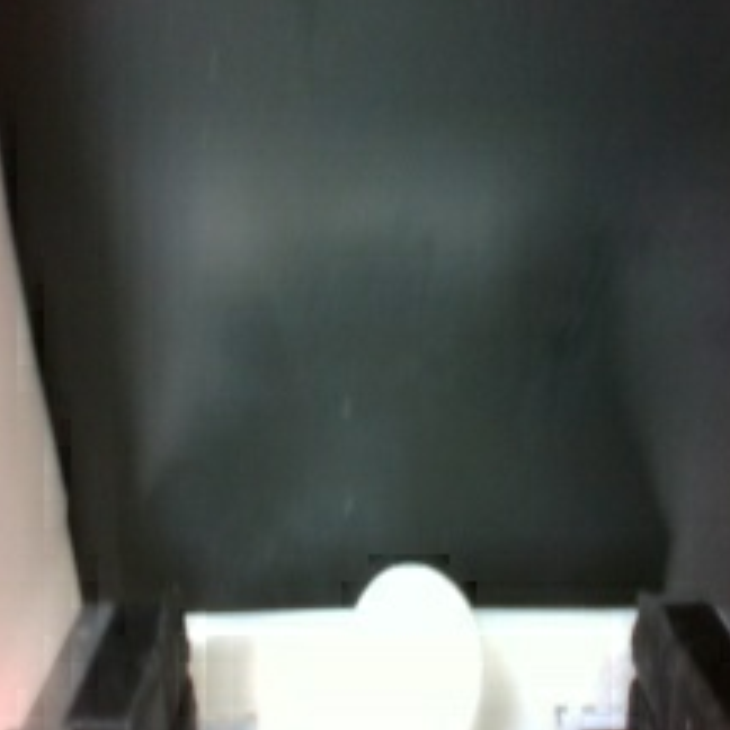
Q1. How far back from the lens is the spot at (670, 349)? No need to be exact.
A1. 0.10 meters

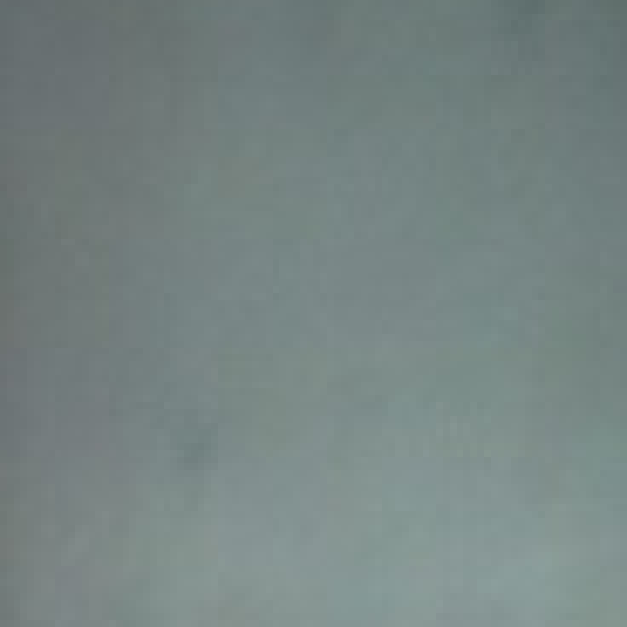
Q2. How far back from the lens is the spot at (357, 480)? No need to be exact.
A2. 0.14 meters

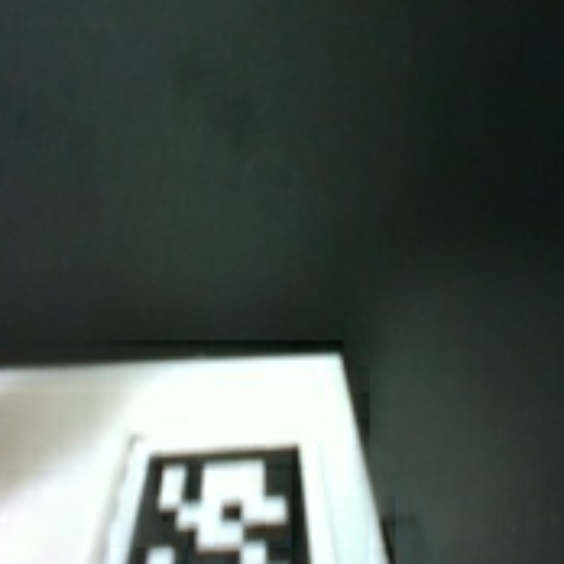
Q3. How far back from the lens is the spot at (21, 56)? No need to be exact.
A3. 0.09 meters

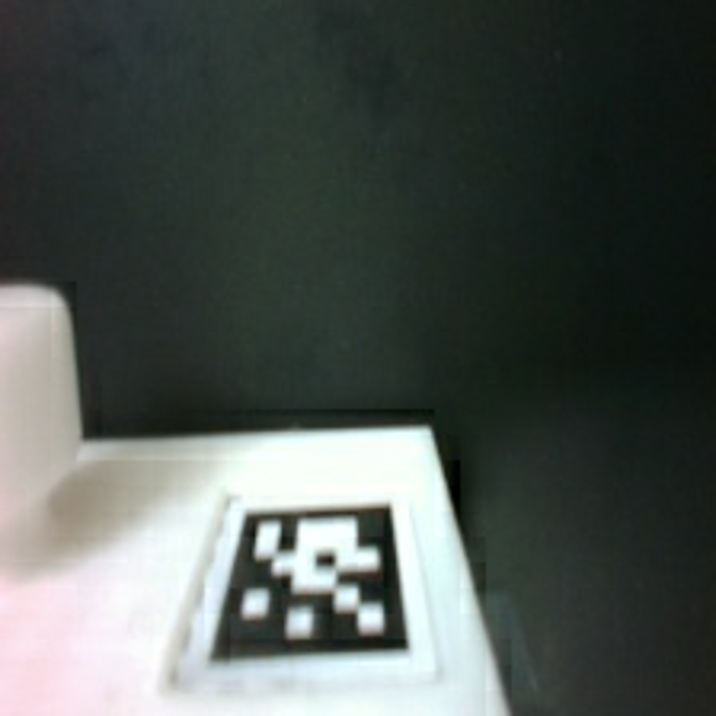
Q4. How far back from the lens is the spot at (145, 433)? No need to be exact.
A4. 0.09 meters

